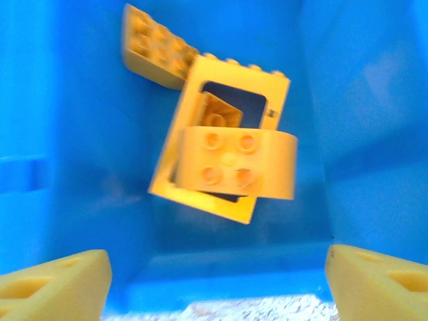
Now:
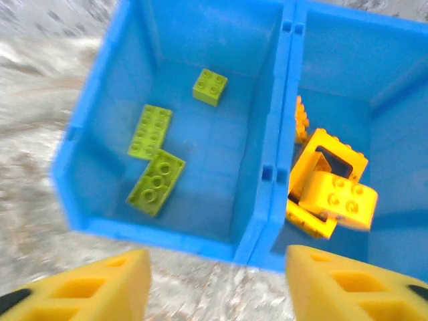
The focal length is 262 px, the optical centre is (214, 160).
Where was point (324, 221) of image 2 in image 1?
[235, 200]
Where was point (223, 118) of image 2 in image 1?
hidden
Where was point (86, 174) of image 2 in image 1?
out of view
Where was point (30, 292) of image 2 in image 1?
on the gripper
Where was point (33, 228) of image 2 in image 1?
out of view
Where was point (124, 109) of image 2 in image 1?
out of view
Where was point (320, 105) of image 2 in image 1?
[217, 19]
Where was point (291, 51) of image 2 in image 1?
out of view
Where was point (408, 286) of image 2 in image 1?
on the gripper
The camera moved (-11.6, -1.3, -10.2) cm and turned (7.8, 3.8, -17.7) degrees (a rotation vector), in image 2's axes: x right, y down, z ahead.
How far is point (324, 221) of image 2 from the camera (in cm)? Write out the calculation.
Match in image 1: (235, 200)
Lens distortion: small
With the camera's turn undone = (235, 200) rotated by (-7.8, -3.8, 17.7) degrees = (199, 239)
Parallax in x = 199 − 324 = -125 px
Pixels from centre = 199 − 214 = -15 px
Depth = (focal length × move right − pixels from centre × move ahead) / parallax = (262 × (-11.6) − (-15) × (-10.2)) / (-125) = (-3039.2 − 153) / (-125) = -3192.2 / (-125) = 25.5 cm
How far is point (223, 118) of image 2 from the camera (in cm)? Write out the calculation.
Match in image 1: hidden, so can't triangulate
Depth ≈ 31.6 cm
